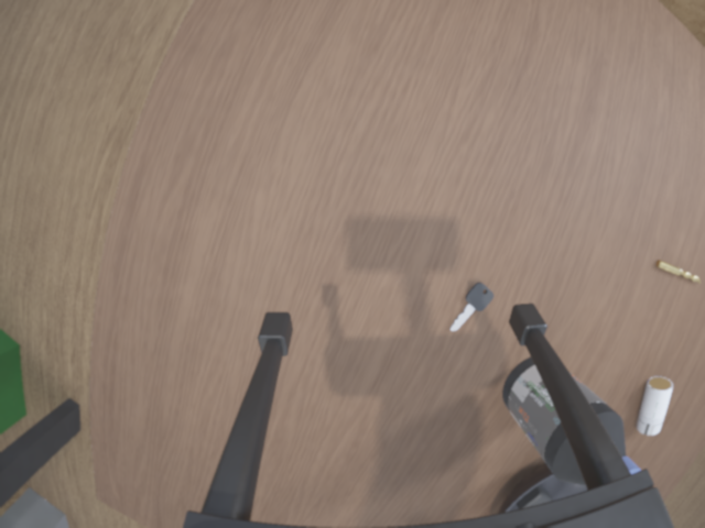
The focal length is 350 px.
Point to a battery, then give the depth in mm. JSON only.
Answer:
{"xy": [654, 405], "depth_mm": 256}

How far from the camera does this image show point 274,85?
0.766 feet

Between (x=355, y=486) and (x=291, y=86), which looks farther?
(x=355, y=486)

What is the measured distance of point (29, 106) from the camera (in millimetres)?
784

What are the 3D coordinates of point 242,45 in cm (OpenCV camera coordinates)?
(-8.6, -17.1, 22.7)

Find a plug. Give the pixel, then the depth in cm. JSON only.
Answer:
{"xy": [534, 497], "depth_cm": 27.5}

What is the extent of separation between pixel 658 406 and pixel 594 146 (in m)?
0.284

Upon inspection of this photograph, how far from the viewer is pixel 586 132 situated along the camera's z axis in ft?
0.777

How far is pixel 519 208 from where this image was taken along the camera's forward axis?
249 millimetres

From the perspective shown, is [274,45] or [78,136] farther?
[78,136]

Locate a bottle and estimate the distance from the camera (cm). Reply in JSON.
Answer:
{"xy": [546, 424], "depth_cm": 19.9}

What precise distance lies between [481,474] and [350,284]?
9.53 inches

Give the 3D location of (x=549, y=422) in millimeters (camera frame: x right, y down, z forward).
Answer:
(136, 110, 197)

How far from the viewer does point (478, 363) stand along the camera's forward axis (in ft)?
0.889

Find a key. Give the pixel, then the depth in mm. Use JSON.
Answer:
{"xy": [474, 303], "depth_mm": 258}

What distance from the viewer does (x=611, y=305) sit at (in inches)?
10.35

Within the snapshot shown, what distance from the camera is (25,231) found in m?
0.863

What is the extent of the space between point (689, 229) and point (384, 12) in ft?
1.223

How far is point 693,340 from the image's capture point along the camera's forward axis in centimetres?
27.2

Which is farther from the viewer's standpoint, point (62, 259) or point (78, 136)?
point (62, 259)

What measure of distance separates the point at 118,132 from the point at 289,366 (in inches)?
37.81
